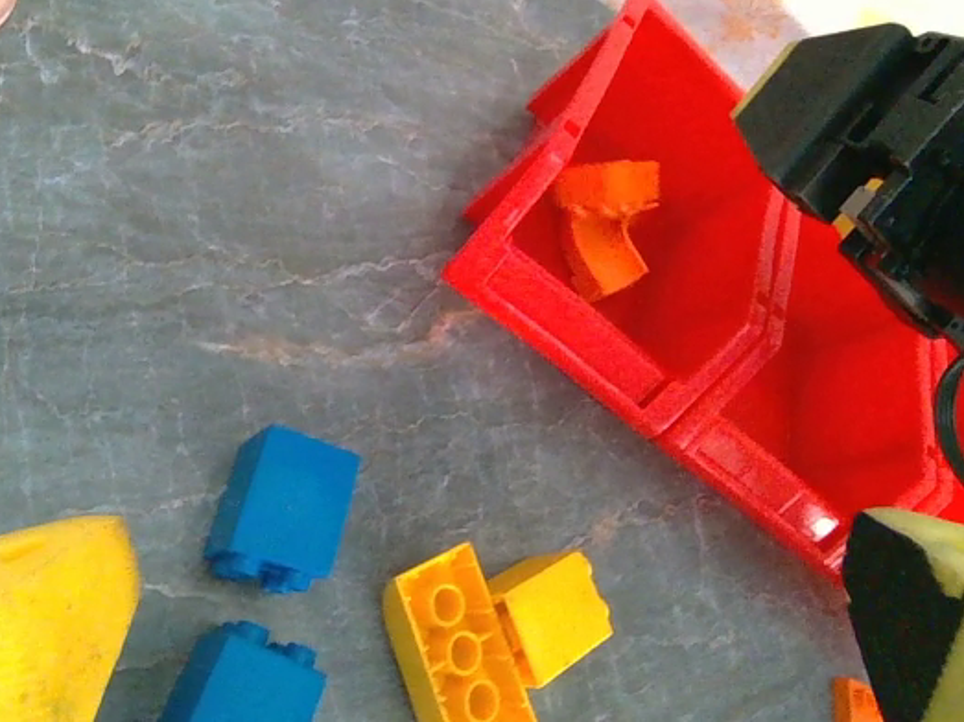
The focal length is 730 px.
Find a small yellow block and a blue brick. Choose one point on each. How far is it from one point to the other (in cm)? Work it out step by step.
Small yellow block: pixel (555, 619), depth ~ 25.2 cm
Blue brick: pixel (282, 514), depth ~ 21.4 cm
Offset in the image plane ~ 9.8 cm
Depth offset = 25.2 - 21.4 = 3.8 cm
Total distance = sqrt(offset in the image plane**2 + depth offset**2) = sqrt(9.8**2 + 3.8**2) = 10.5 cm
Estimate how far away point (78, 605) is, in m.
0.08
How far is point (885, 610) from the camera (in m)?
0.08
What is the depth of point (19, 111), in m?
0.25
